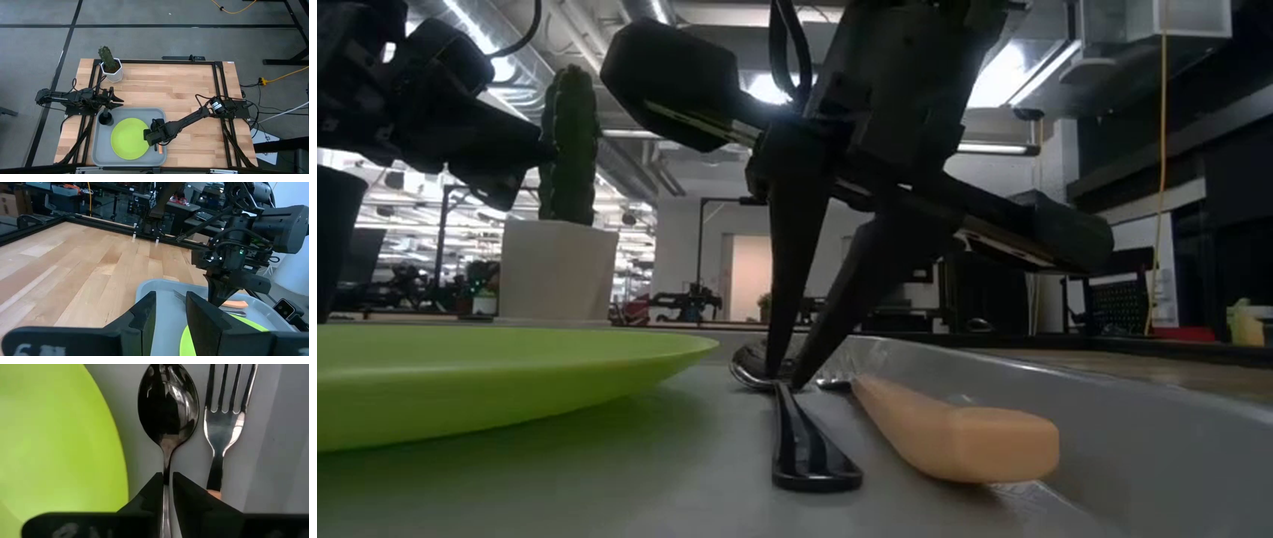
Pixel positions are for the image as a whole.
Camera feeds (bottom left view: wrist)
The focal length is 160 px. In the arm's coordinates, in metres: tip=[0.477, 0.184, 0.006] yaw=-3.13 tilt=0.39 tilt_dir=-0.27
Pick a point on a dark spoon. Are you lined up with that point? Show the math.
Dark spoon: at (167, 407)
Going straight down, the gripper lands at: (171, 475)
Error right in the image ≈ -0.002 m
Error up in the image ≈ 0.047 m
Image right, in the arm's axes = (cos(yaw), sin(yaw)) = (cos(-3.13), sin(-3.13)) = (-1.000, -0.012)
Image up, in the arm's axes = (-sin(yaw), cos(yaw)) = (0.012, -1.000)
Move = error right × image right + error up × image up = -0.002 × (-1.000, -0.012) + 0.047 × (0.012, -1.000) = (0.003, -0.047) m
Target = tip + move = (0.477, 0.184) + (0.003, -0.047) = (0.480, 0.137) m
Length of the move = √(0.003² + (-0.047)²) = 0.047 m
Lined up (within 0.02 m)? 0.047 ≥ 0.02, so no
